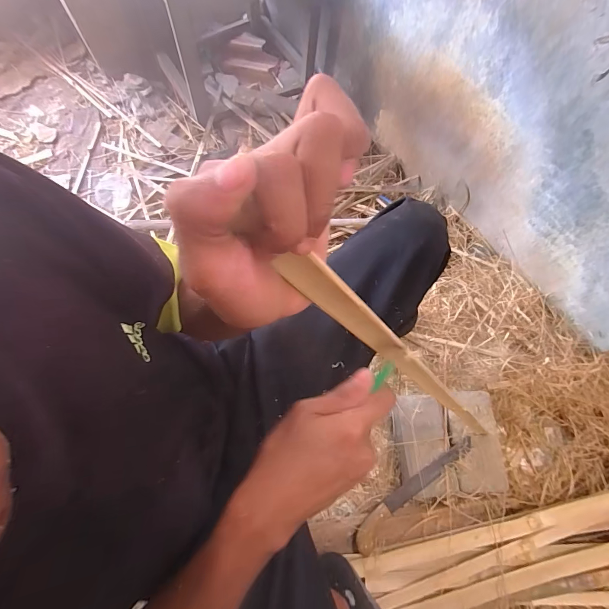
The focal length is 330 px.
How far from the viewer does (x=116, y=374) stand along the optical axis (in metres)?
0.260

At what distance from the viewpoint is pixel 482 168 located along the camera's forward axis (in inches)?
33.09

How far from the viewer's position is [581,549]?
2.118ft

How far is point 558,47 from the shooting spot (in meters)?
0.582

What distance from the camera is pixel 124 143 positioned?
1.150 meters

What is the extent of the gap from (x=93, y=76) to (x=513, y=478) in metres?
1.897

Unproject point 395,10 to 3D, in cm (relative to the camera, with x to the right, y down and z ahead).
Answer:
(22.6, -73.2, 82.6)

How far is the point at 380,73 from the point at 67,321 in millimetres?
1061

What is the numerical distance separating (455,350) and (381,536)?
0.468m

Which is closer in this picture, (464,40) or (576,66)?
(576,66)

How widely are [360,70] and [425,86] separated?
0.275 metres

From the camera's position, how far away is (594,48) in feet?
1.772

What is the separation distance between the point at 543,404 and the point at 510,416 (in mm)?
79

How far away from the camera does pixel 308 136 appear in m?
0.121

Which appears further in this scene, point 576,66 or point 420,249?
point 576,66

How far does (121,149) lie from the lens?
112.6 centimetres

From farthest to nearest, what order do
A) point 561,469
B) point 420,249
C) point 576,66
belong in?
point 561,469 > point 576,66 > point 420,249

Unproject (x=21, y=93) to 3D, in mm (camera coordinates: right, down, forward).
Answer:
(-1098, -819, 1288)

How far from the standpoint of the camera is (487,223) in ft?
3.011

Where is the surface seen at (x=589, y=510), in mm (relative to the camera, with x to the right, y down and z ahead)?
(561, 405, 653)

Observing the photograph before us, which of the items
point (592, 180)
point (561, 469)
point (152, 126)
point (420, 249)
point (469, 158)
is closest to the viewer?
point (420, 249)

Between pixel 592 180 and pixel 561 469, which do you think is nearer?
pixel 592 180

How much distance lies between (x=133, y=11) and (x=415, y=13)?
0.931 meters
